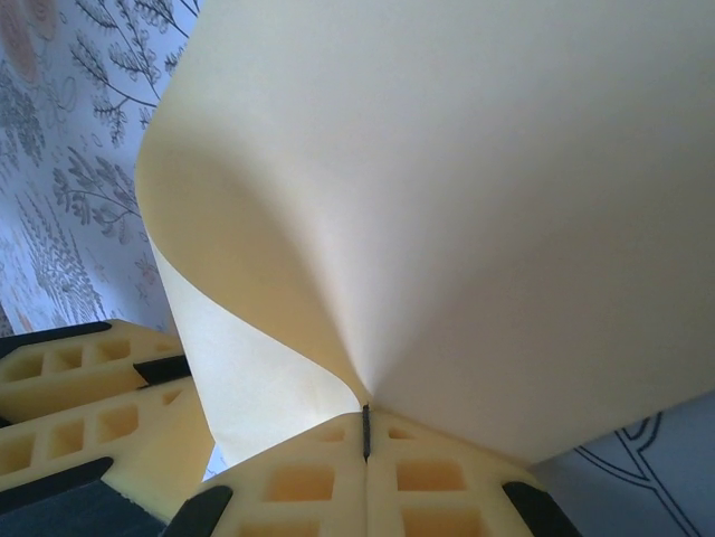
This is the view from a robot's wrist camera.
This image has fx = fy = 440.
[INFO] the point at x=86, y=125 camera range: 152 millimetres
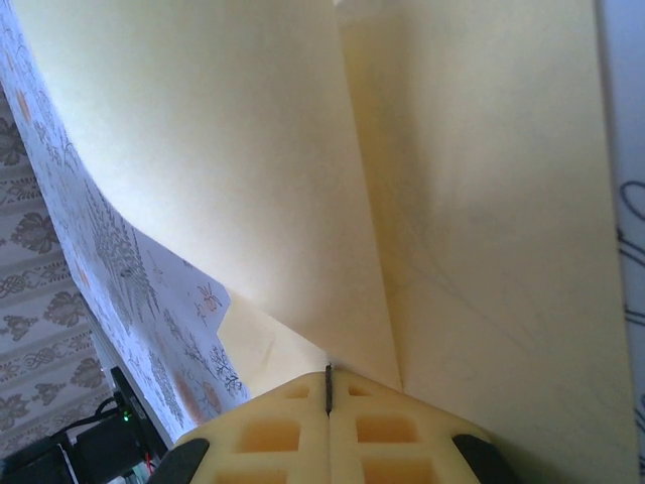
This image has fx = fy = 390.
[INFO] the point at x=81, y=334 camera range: 700 millimetres
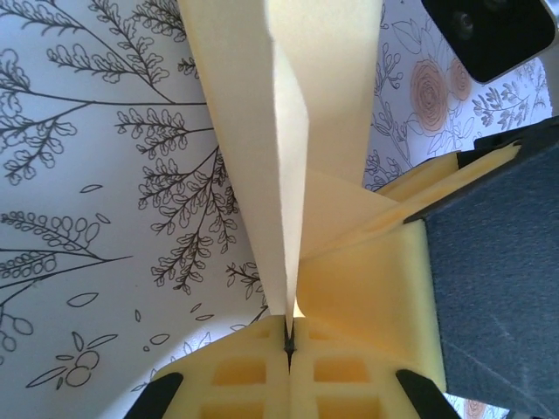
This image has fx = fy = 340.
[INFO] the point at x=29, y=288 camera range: 76 millimetres
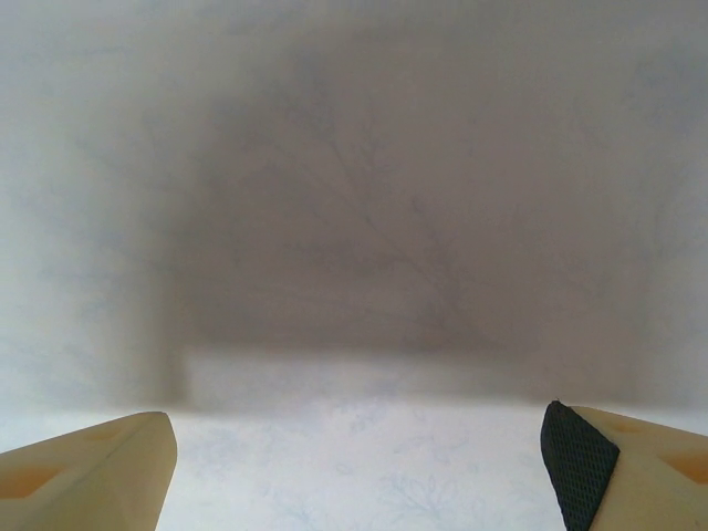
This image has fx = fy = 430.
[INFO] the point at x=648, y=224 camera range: 95 millimetres
